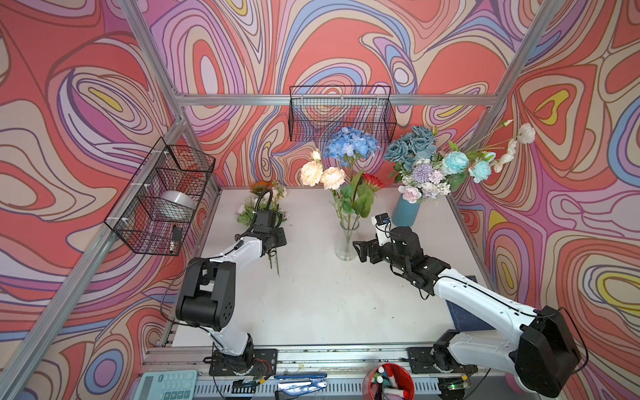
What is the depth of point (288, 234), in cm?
110.4
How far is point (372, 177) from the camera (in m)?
0.774
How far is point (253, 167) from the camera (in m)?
1.189
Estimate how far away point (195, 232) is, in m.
1.077
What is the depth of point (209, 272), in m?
0.514
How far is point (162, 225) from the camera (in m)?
0.763
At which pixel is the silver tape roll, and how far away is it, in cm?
(179, 205), 70.6 cm
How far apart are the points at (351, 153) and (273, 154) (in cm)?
54.7
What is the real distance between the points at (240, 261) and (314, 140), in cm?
70.7
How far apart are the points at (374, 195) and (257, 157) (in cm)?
61.6
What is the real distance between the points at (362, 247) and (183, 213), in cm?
54.9
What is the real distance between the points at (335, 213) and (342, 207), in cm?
3.9
